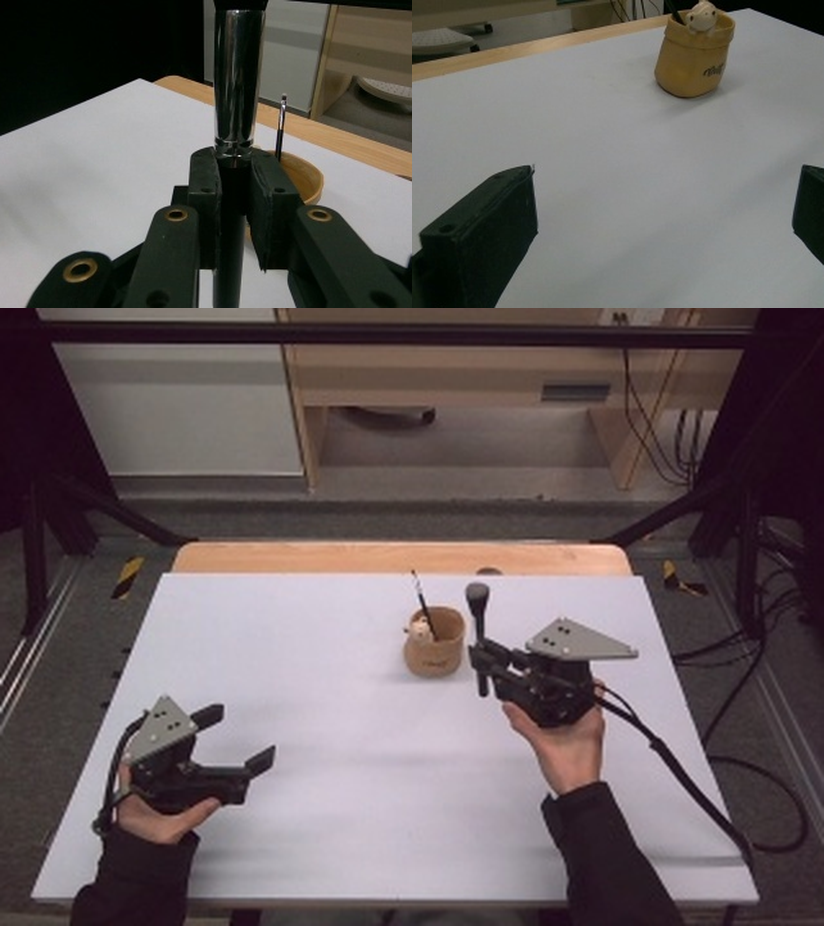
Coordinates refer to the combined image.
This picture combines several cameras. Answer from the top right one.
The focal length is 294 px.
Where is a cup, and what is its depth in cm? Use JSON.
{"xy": [694, 57], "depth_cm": 31.1}
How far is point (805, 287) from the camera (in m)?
0.187
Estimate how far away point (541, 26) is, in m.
2.076
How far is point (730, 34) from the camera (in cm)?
31.4
